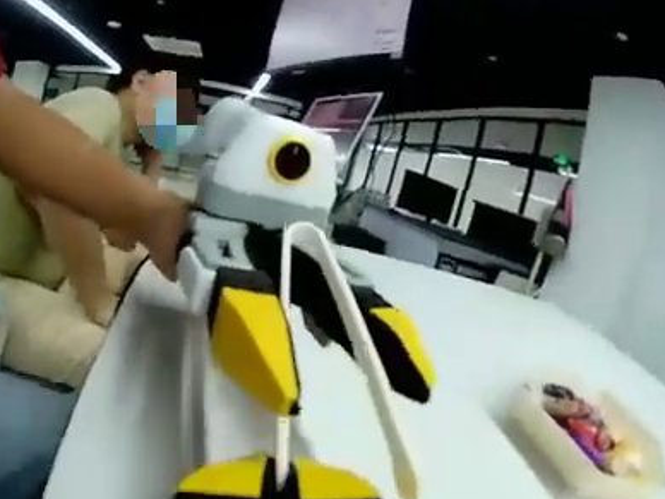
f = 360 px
From where the picture was taken, pixel (83, 415) is about 128 millimetres away.
The estimated distance from pixel (83, 415) to pixel (26, 297) is 526 millimetres.
The segment joining pixel (60, 304) and pixel (48, 83) has a length of 6428 millimetres.
The camera sees pixel (305, 167) at a depth of 195 millimetres.
Measured from the camera, the farther of pixel (26, 297) and pixel (48, 83) is pixel (48, 83).
Pixel (559, 225) has a depth from the camera of 2156 millimetres.
From the camera's viewpoint, the closer of pixel (60, 304) and pixel (295, 455) is pixel (295, 455).
As the crow flies, pixel (305, 167) to pixel (559, 225) is 2540 millimetres.
